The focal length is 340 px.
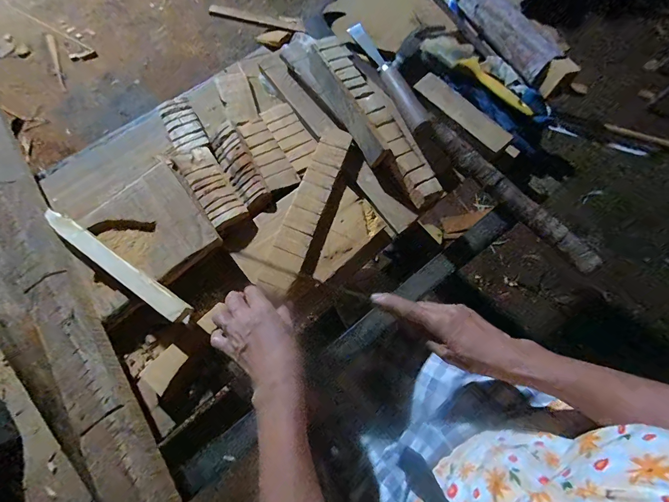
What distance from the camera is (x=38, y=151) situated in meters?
1.298

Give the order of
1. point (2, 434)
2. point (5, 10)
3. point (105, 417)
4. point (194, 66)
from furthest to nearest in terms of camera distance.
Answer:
point (5, 10), point (194, 66), point (2, 434), point (105, 417)

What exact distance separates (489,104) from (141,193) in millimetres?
535

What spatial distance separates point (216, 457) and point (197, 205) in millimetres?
308

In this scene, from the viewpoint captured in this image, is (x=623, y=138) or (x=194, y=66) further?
(x=194, y=66)

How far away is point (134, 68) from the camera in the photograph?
1.484 m

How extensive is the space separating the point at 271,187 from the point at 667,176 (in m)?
0.621

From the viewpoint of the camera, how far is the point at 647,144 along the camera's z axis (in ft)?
1.771

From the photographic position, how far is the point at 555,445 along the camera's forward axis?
32.4 cm

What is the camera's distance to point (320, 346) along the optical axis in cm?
43.0

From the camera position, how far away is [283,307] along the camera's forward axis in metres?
0.402

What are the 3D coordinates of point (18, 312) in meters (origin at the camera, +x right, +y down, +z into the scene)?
(-0.366, 0.071, 0.388)

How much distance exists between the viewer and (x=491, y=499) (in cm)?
29.5

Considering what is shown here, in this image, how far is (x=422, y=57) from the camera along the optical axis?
55.8cm

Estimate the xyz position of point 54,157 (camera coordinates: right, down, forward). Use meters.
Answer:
(-1.084, -0.362, 1.298)

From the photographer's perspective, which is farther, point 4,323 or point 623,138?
point 623,138

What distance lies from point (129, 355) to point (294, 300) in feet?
0.713

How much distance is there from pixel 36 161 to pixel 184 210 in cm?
128.8

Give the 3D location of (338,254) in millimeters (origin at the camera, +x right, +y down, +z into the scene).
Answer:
(6, 4, 455)

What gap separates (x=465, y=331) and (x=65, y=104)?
1.773m

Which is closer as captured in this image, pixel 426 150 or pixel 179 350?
pixel 179 350

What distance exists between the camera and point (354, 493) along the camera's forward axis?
0.408 m

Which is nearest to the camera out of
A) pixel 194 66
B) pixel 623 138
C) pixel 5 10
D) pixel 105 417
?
pixel 105 417
